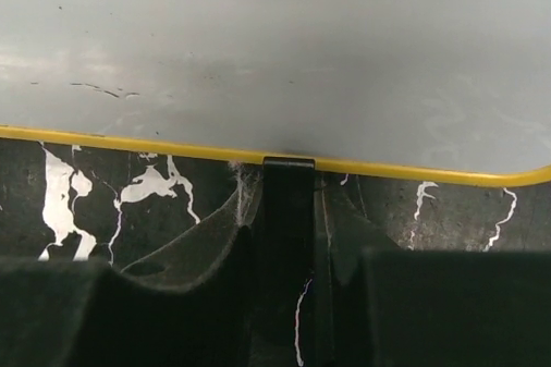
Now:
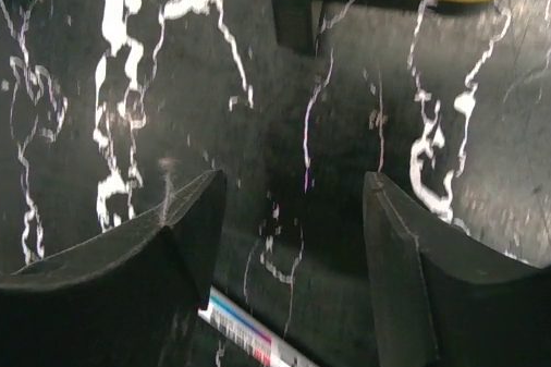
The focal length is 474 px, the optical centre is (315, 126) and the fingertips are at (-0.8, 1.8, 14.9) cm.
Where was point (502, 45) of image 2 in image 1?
[509, 226]
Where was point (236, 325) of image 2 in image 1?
out of view
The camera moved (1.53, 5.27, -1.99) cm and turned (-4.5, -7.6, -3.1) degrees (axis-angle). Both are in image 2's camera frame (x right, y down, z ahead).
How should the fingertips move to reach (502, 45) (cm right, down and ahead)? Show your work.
Match in image 1: (509, 226)
Lens distortion: small
Without the rotation = (509, 226) rotated by (4.5, 7.6, 3.1) degrees = (578, 205)
Parallax in y = 205 - 45 = 160 px
Pixels from centre = 205 - 126 = 79 px
Depth = (focal length * move down - pixels from centre * move ahead) / parallax = (474 * 5.27 - 79 * (-1.99)) / 160 = (2497.98 - (-157.21)) / 160 = 2655.19 / 160 = 16.6 cm
Right of the camera = (x - centre x) * depth / focal length = (502 - 315) * 16.6 / 474 = 6.5 cm
Down from the camera = (y - centre y) * depth / focal length = (45 - 126) * 16.6 / 474 = -2.8 cm
Offset = (right, down, depth) - fingertips = (6.5, -2.8, 16.6) - (-0.8, 1.8, 14.9) = (7.3, -4.6, 1.7) cm
Between the fingers? no
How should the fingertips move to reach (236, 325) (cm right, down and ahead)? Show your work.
Match in image 1: out of view, so can't triangulate
Depth by eye: about 19.3 cm
Right of the camera = (x - centre x) * depth / focal length = (236 - 315) * 19.3 / 474 = -3.2 cm
Down from the camera = (y - centre y) * depth / focal length = (325 - 126) * 19.3 / 474 = 8.1 cm
Offset = (right, down, depth) - fingertips = (-3.2, 8.1, 19.3) - (-0.8, 1.8, 14.9) = (-2.4, 6.3, 4.4) cm
Between the fingers? no
